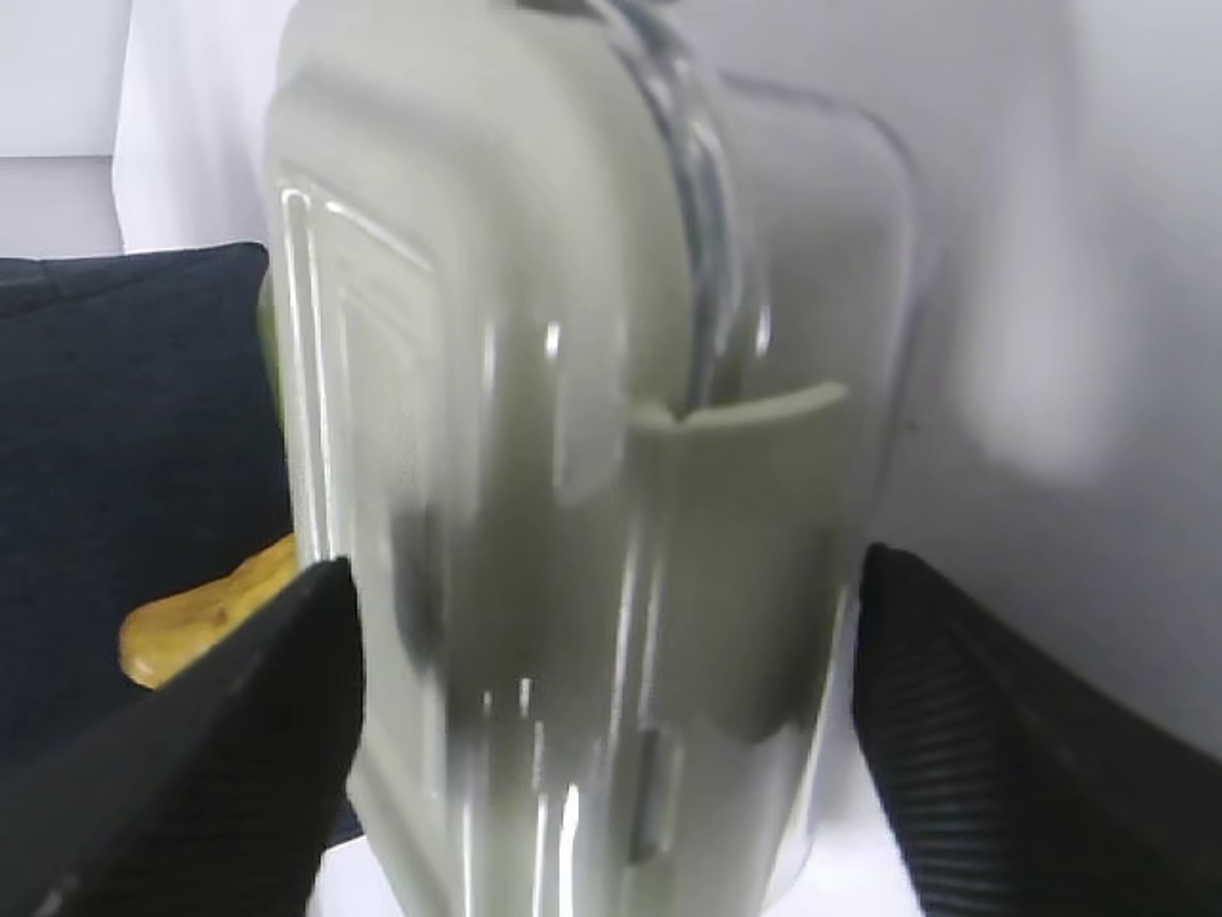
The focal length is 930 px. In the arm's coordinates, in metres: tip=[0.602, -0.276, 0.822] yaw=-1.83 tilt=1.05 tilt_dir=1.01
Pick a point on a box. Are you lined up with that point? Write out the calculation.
Box: pixel (573, 478)
Going straight down, the gripper lands at: (606, 620)
Error right in the picture ≈ 0.024 m (measured in the arm's xy plane; from this camera angle, the point appears left of the landing spot)
Error up in the picture ≈ 0.026 m
Picture right, in the arm's axes = (cos(yaw), sin(yaw)) = (cos(-1.83), sin(-1.83)) = (-0.256, -0.967)
Picture up, in the arm's axes = (-sin(yaw), cos(yaw)) = (0.967, -0.256)
Move = error right × picture right + error up × picture up = 0.024 × (-0.256, -0.967) + 0.026 × (0.967, -0.256) = (0.019, -0.030) m
Target = tip + move = (0.602, -0.276) + (0.019, -0.030) = (0.621, -0.306) m
Length of the move = √(0.019² + (-0.030)²) = 0.036 m
Lined up (within 0.02 m)? 0.036 ≥ 0.02, so no
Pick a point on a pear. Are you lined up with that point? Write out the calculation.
Pear: pixel (199, 612)
Going straight down, the gripper lands at: (606, 620)
Error right in the picture ≈ -0.204 m
Error up in the picture ≈ -0.059 m
Picture right, in the arm's axes = (cos(yaw), sin(yaw)) = (cos(-1.83), sin(-1.83)) = (-0.256, -0.967)
Picture up, in the arm's axes = (-sin(yaw), cos(yaw)) = (0.967, -0.256)
Move = error right × picture right + error up × picture up = -0.204 × (-0.256, -0.967) + (-0.059) × (0.967, -0.256) = (-0.005, 0.212) m
Target = tip + move = (0.602, -0.276) + (-0.005, 0.212) = (0.597, -0.064) m
Length of the move = √((-0.005)² + 0.212²) = 0.212 m
Lined up (within 0.02 m)? 0.212 ≥ 0.02, so no
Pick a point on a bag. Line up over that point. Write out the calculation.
Bag: pixel (134, 442)
Going straight down, the gripper lands at: (606, 620)
Error right in the picture ≈ -0.259 m
Error up in the picture ≈ -0.014 m (measured in the arm's xy plane; from this camera angle, the point appears above the landing spot)
Picture right, in the arm's axes = (cos(yaw), sin(yaw)) = (cos(-1.83), sin(-1.83)) = (-0.256, -0.967)
Picture up, in the arm's axes = (-sin(yaw), cos(yaw)) = (0.967, -0.256)
Move = error right × picture right + error up × picture up = -0.259 × (-0.256, -0.967) + (-0.014) × (0.967, -0.256) = (0.053, 0.254) m
Target = tip + move = (0.602, -0.276) + (0.053, 0.254) = (0.655, -0.022) m
Length of the move = √(0.053² + 0.254²) = 0.259 m
Lined up to begin with (within 0.02 m)? 0.259 ≥ 0.02, so no
